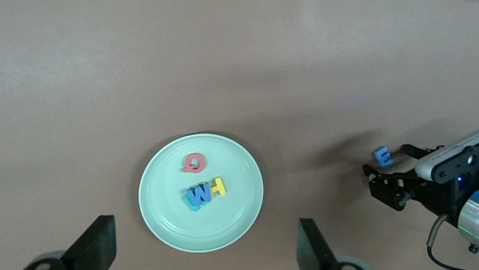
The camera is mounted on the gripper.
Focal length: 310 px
fingertips to the sky blue plate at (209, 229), forward component along the approach axis only? Estimated 13.7 inches.
